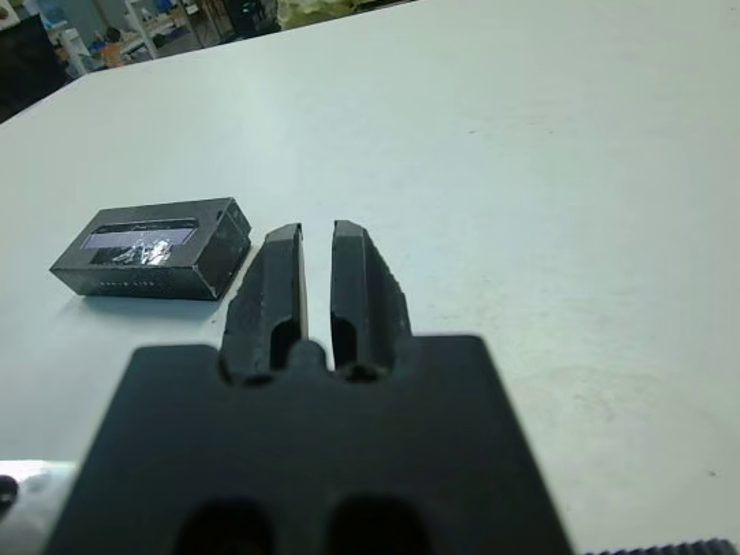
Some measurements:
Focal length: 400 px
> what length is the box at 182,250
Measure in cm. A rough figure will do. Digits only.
12
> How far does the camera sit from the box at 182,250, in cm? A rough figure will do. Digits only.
22
